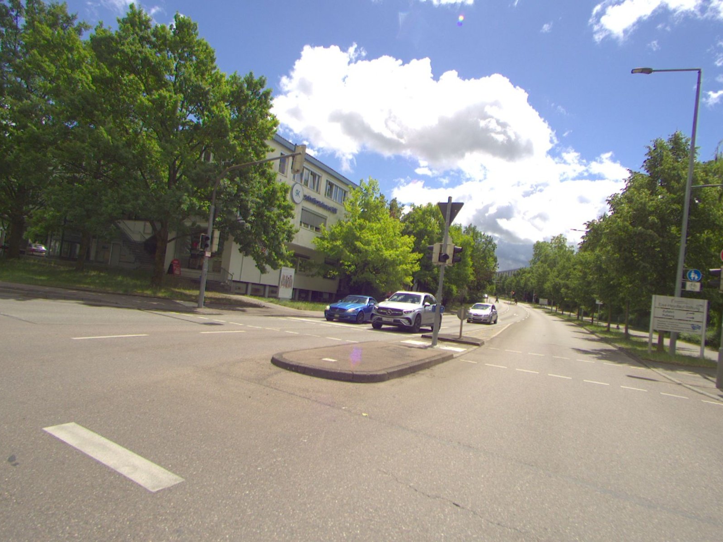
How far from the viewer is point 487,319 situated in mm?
31061

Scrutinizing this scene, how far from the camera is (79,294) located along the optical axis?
1616 centimetres

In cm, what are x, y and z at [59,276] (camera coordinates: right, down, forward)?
(-1477, 25, 2201)

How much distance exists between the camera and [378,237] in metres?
33.5

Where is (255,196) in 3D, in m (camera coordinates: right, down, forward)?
(-4.84, -3.27, 20.66)

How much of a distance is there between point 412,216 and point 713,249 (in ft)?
118

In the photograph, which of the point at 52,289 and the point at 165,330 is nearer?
the point at 165,330

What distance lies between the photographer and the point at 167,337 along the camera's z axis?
359 inches

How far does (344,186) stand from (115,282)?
2197 centimetres

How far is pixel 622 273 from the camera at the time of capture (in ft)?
57.5

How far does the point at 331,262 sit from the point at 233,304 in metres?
20.3

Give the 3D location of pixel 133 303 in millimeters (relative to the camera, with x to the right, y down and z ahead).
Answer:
(-8150, 1129, 16032)

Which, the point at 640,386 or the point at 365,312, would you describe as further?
the point at 365,312

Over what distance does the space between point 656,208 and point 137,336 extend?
17238 millimetres

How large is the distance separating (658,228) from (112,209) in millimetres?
20264

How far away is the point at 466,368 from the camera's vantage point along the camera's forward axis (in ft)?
31.0

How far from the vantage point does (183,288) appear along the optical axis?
24.5 metres

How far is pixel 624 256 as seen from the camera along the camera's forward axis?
16.8 meters

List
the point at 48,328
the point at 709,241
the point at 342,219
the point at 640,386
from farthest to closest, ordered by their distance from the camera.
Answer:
1. the point at 342,219
2. the point at 709,241
3. the point at 640,386
4. the point at 48,328

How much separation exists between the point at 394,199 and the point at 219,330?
38980 millimetres

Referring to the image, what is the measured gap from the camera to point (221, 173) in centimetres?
1853

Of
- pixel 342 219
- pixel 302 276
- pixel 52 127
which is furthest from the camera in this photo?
pixel 342 219

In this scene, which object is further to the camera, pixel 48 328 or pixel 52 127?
pixel 52 127
